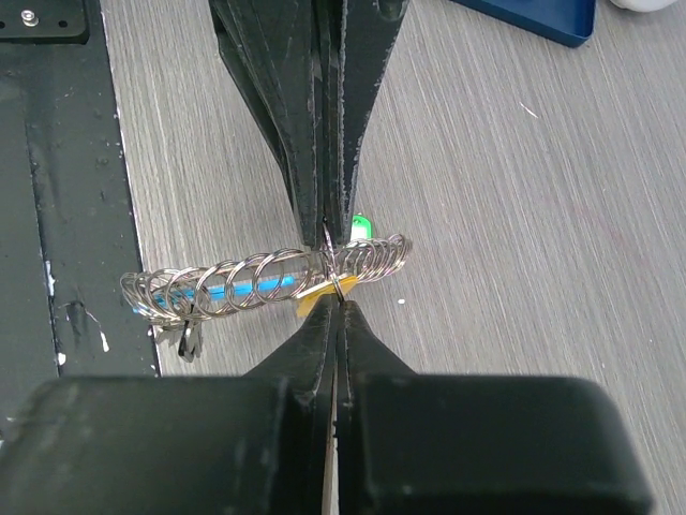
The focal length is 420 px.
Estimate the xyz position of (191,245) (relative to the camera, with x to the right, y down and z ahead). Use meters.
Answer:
(-0.115, -0.009, 0.313)

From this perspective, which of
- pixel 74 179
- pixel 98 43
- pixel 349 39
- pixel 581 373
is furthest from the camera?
pixel 581 373

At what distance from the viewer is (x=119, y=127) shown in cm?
31.7

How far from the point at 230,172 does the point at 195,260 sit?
0.075m

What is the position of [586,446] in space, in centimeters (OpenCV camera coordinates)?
(1.8, 1.4, 3.1)

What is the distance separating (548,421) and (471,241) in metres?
0.352

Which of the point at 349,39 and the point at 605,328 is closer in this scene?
the point at 349,39

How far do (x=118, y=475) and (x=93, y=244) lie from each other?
0.314m

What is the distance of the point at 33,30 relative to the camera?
310 millimetres

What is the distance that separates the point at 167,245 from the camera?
309 millimetres

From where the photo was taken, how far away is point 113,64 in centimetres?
32.4

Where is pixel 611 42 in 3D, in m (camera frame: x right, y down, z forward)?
(0.296, -0.238, 0.460)

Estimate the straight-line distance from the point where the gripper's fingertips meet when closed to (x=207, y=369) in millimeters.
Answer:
189

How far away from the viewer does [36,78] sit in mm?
308

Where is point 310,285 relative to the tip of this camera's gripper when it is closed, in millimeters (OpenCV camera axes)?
(-11, -7, 17)

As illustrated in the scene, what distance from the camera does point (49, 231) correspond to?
29.2 centimetres

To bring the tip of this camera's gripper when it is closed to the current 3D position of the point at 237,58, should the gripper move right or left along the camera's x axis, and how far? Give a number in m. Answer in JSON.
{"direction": "left", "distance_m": 0.033}

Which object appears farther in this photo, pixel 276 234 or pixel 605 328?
pixel 605 328

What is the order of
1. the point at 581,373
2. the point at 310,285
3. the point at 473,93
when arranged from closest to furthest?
1. the point at 310,285
2. the point at 581,373
3. the point at 473,93

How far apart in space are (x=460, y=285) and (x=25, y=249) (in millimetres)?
329

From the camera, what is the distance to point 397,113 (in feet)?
1.236

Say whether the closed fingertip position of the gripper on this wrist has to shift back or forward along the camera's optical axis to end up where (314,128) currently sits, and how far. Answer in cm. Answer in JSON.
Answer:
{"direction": "back", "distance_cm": 3.7}

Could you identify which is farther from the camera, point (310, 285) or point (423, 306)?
point (423, 306)

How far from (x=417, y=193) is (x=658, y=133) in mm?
301

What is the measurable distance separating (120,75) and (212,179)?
10.9 centimetres

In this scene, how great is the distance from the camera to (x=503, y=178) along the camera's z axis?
0.391 metres

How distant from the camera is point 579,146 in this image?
0.421 metres
